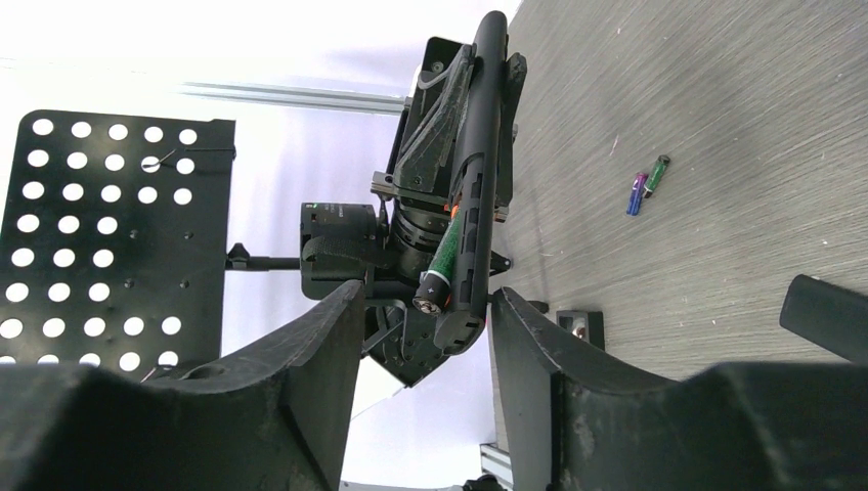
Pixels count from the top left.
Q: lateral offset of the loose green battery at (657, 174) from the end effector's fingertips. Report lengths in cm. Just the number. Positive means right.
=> 21.0
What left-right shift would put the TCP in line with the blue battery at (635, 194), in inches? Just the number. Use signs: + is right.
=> 7.9
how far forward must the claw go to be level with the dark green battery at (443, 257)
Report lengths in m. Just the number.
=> 0.008
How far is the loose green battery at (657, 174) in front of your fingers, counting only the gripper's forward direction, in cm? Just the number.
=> 23.4
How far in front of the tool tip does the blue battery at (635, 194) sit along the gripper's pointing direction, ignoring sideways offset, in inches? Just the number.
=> 9.4
